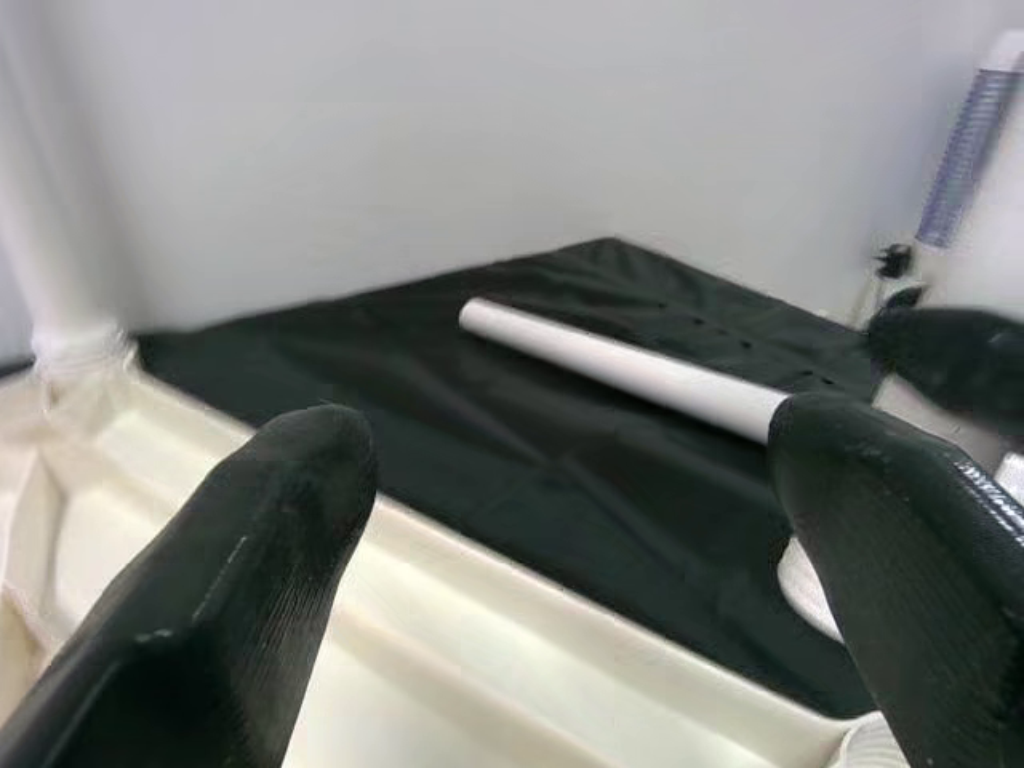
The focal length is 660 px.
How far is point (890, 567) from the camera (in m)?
0.070
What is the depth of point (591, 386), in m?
0.481
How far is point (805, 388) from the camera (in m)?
0.478
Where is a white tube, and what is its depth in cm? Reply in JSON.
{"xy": [741, 407], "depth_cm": 41.2}
